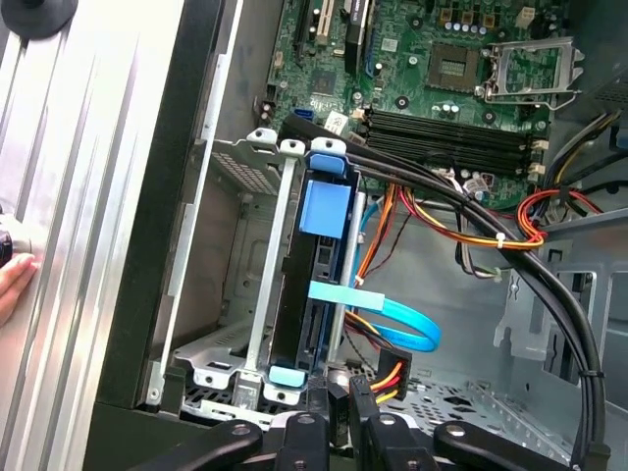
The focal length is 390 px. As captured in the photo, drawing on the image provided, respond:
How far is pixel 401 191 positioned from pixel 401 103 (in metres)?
0.106

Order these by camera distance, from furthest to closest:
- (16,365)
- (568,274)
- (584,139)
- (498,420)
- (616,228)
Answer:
(16,365)
(584,139)
(568,274)
(498,420)
(616,228)

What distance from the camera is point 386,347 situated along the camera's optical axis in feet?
0.677

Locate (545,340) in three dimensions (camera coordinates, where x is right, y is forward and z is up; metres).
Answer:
(0.164, 0.273, -0.071)

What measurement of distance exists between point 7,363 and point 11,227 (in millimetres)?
128

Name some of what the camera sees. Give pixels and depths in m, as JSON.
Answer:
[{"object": "seated disk", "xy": [325, 209], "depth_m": 0.192}]

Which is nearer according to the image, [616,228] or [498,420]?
[616,228]

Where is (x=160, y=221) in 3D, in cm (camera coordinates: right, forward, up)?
(-7.1, 18.0, 0.9)

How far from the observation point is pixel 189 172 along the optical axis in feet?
0.607

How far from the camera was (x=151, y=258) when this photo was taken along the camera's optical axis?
0.586 feet

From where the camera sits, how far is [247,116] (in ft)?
1.028

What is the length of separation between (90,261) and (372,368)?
0.277m

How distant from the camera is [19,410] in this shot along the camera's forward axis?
1.151 ft

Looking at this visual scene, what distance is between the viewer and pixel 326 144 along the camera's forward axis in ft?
0.642

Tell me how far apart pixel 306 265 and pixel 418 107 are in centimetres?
21.4

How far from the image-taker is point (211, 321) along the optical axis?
0.310 m

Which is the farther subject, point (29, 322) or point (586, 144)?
point (29, 322)

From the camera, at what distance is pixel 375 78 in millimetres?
342
